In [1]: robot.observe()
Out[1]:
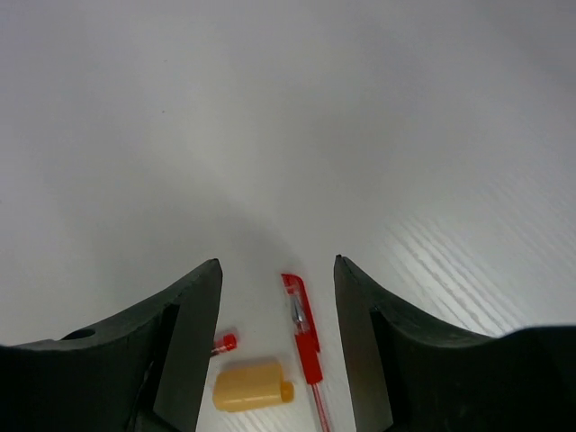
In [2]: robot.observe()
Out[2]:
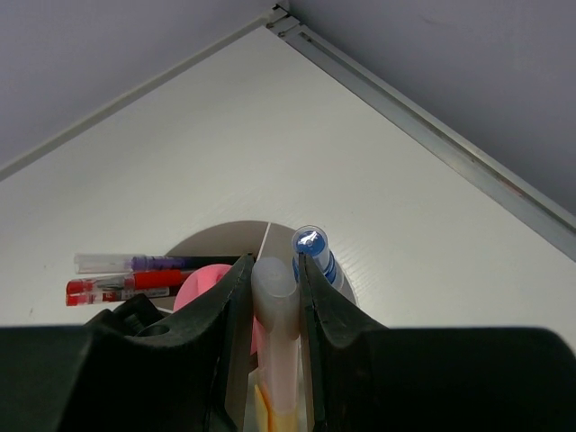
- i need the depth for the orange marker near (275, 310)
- 0.128 m
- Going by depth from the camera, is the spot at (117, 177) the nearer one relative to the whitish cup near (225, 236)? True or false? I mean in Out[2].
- false
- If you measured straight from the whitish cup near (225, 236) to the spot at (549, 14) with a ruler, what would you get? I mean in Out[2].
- 0.294 m
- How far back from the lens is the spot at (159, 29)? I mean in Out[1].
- 0.239 m
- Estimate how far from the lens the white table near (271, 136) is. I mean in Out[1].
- 0.226 m
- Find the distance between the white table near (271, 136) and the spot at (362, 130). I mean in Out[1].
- 0.057 m
